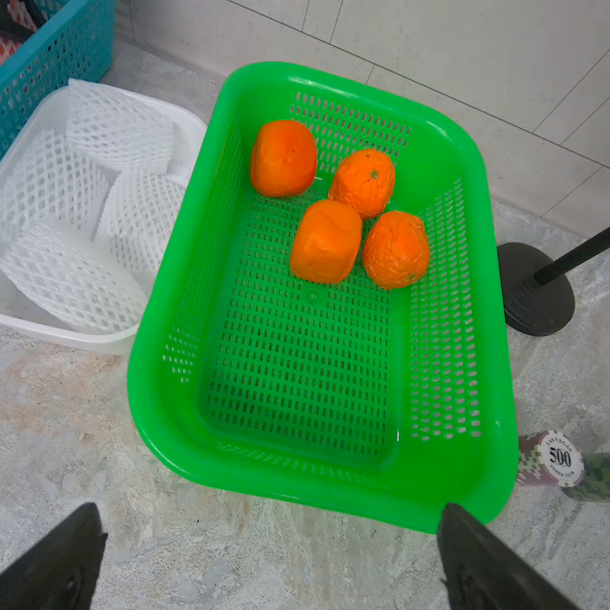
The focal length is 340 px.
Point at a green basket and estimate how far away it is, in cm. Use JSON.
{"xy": [326, 397], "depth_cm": 32.8}
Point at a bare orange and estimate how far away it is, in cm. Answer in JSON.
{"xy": [397, 244], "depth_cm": 33.0}
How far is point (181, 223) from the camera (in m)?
0.260
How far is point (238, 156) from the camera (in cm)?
36.1
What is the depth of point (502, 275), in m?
0.408
